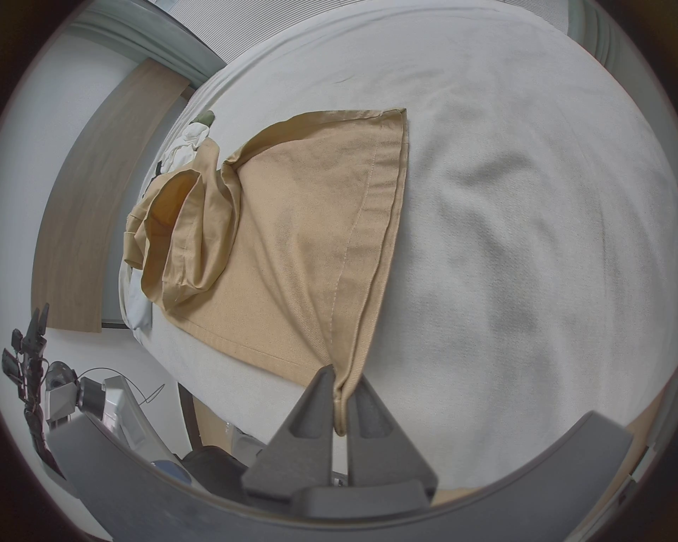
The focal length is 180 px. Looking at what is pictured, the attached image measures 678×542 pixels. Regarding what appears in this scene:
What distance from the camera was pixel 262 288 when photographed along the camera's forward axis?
0.15 metres

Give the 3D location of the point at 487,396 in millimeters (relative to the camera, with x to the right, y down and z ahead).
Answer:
(100, 84, 86)

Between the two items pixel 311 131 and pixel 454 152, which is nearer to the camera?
pixel 454 152

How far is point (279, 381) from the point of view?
0.14 m

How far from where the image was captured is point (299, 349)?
12.8 centimetres

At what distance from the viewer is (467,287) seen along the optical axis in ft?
0.34

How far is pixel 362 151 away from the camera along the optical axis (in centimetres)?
13.0

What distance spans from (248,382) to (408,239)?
197mm

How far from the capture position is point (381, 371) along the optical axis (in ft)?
0.38

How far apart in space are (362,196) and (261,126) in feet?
0.78

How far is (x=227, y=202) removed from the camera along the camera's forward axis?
0.17m

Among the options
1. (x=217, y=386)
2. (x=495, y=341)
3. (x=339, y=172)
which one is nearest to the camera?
(x=495, y=341)

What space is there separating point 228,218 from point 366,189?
0.14 metres

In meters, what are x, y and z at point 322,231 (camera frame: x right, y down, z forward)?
(-0.011, -0.028, 0.126)

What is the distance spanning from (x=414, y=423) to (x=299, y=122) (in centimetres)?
28.1

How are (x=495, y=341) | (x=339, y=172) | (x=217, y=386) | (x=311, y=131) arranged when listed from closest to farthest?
(x=495, y=341)
(x=339, y=172)
(x=311, y=131)
(x=217, y=386)

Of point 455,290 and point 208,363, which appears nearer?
point 455,290

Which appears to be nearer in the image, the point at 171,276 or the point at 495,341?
the point at 495,341

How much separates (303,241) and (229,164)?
142 millimetres

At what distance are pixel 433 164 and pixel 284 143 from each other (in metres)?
0.14

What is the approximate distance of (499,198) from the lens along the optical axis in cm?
9.7

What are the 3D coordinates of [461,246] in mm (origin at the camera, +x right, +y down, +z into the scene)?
(81, -16, 106)

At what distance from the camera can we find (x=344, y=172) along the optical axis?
0.13 metres
